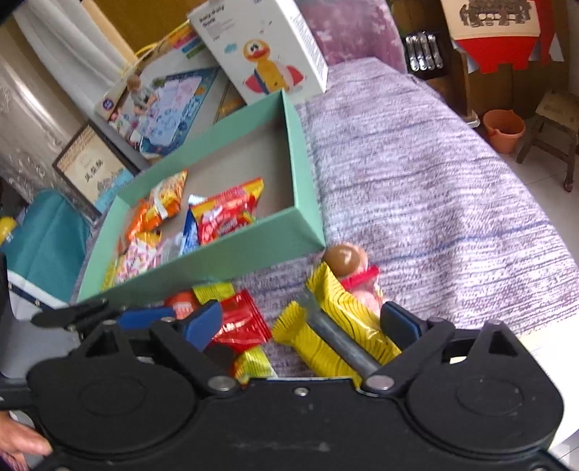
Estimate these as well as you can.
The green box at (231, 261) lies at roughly 23.7 cm from the camera.
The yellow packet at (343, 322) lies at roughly 15.5 cm from the camera.
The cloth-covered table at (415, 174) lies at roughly 23.9 cm from the camera.
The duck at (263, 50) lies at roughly 34.5 cm from the camera.
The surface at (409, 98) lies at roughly 31.0 cm from the camera.
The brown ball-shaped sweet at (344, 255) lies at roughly 20.8 cm from the camera.
